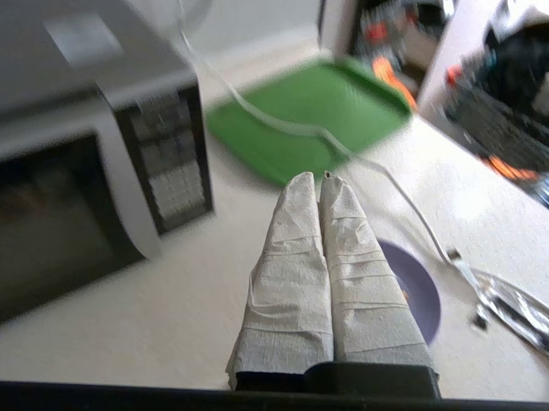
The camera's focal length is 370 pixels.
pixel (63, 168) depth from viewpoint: 36 cm
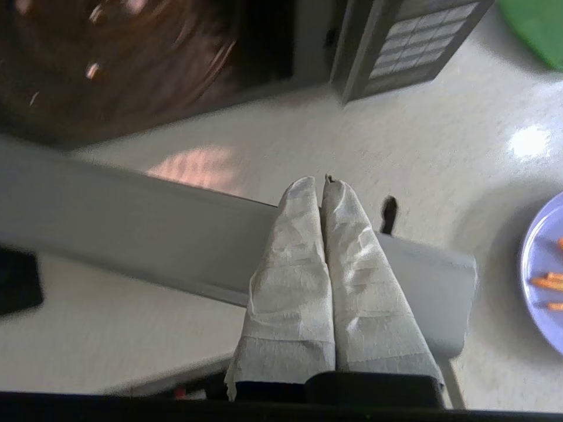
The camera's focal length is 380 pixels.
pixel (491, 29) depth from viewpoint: 40 cm
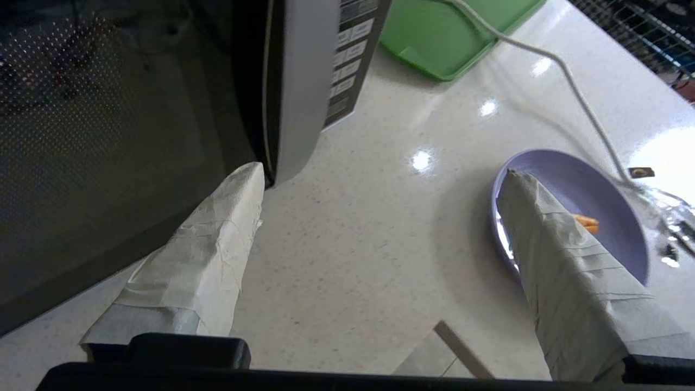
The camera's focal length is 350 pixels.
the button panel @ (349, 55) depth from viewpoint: 26 cm
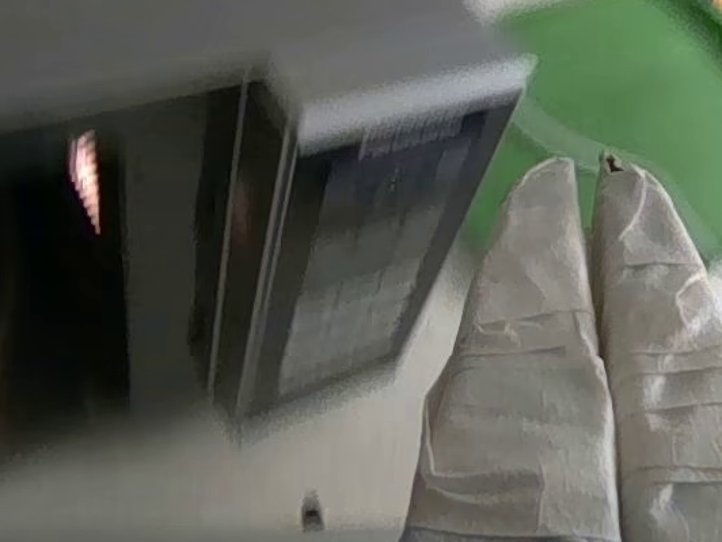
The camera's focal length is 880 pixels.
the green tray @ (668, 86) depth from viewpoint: 74 cm
